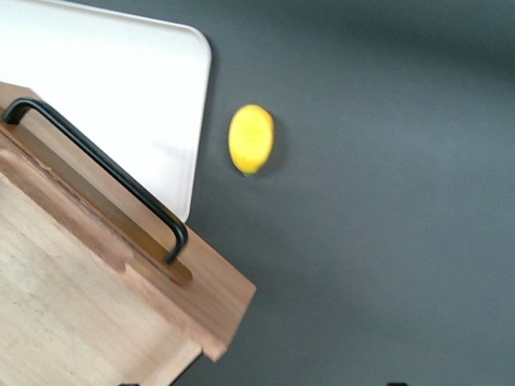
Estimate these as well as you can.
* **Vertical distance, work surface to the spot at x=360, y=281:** 0mm
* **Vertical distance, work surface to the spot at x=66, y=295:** 206mm
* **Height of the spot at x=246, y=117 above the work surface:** 40mm
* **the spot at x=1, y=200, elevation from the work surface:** 205mm
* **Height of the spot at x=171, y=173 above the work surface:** 0mm
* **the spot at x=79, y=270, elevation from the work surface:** 205mm
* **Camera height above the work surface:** 570mm
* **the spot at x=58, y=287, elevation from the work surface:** 206mm
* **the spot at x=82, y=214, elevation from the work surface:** 285mm
